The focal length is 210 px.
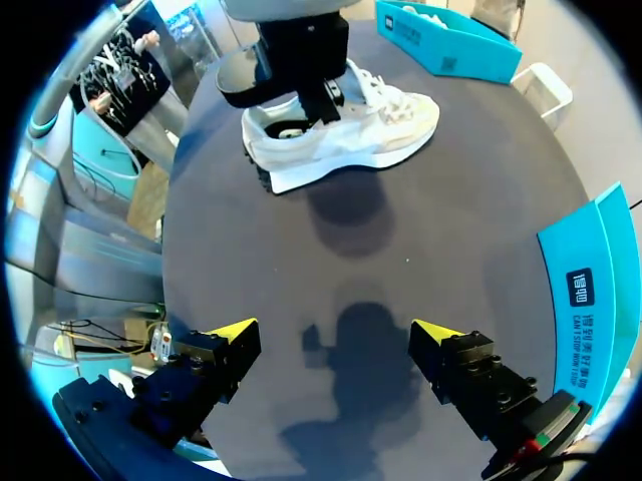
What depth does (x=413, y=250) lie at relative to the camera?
0.826 ft

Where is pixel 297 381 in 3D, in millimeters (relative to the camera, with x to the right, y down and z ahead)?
(-49, 173, 229)

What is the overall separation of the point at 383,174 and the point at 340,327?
0.211 m

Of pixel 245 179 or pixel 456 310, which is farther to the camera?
pixel 245 179

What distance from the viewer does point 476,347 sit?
0.067 m

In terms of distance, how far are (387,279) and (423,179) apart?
151mm

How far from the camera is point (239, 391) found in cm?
23.1

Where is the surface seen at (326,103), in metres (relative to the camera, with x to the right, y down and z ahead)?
(-0.008, -0.128, 0.158)

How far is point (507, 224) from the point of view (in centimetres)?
24.0

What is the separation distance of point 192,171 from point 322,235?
0.315m

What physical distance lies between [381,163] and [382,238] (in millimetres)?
106

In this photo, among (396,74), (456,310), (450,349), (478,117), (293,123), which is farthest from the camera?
(396,74)

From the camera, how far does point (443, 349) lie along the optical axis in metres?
0.077

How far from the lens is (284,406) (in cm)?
22.1

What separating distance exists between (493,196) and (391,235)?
0.184 m

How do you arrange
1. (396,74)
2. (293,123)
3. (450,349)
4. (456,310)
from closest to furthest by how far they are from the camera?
(450,349) < (456,310) < (293,123) < (396,74)

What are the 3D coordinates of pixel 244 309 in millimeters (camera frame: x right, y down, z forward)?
(-124, 85, 259)

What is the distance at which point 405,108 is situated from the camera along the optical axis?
8.73 inches

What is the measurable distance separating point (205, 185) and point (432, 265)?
0.391 m

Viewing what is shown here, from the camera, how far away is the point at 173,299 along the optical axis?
277mm

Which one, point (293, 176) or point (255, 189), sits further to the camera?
point (255, 189)

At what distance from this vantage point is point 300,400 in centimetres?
22.2

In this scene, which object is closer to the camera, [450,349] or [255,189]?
[450,349]
